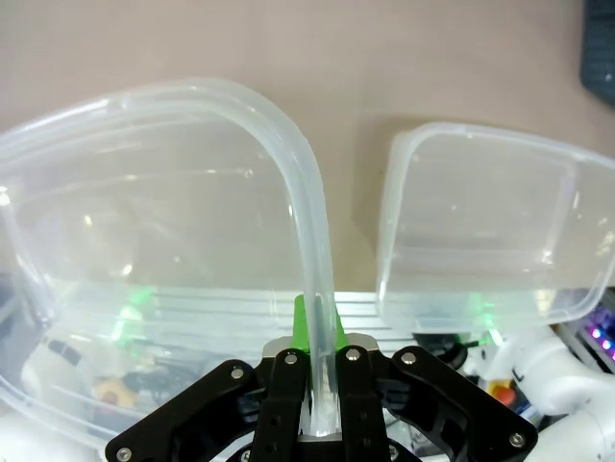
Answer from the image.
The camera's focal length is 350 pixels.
Could you estimate how far the surface at (552, 80) is from the camera? A rough figure will do. 13 inches, roughly.
How far away from the viewer does the surface at (255, 57) sit? A rough figure will do. 12 inches or so.
From the surface at (529, 54), how far is the surface at (552, 80)? A rough figure will do. My estimate is 2 inches.
